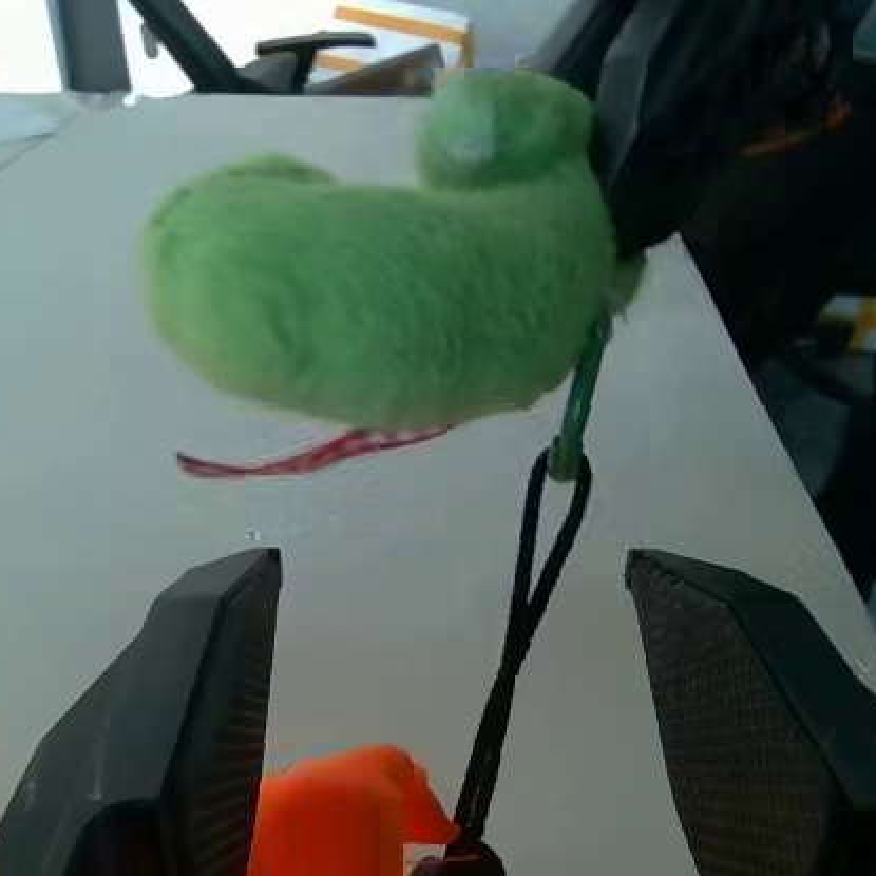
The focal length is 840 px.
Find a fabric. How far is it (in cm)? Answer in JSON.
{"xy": [433, 305], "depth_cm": 9.8}
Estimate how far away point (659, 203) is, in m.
0.127
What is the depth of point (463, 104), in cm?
11.2
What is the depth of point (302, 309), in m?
0.095
